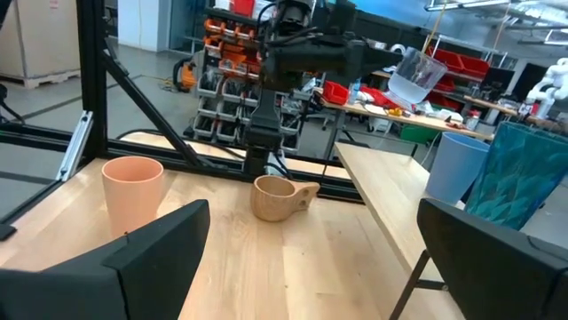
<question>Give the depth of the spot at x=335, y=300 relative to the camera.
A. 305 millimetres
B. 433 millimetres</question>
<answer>B. 433 millimetres</answer>
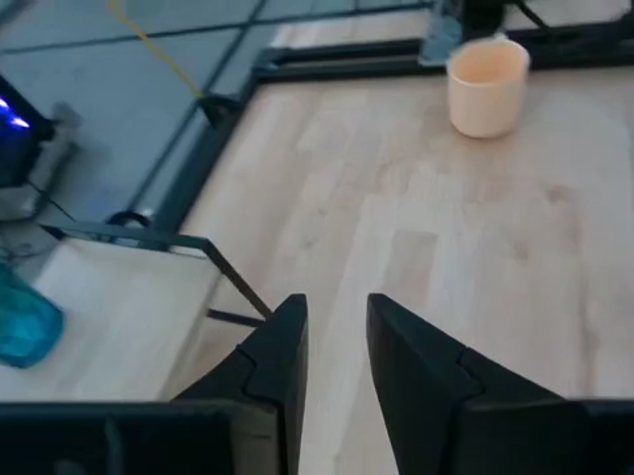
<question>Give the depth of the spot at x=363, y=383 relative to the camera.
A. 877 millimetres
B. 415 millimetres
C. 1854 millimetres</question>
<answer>B. 415 millimetres</answer>
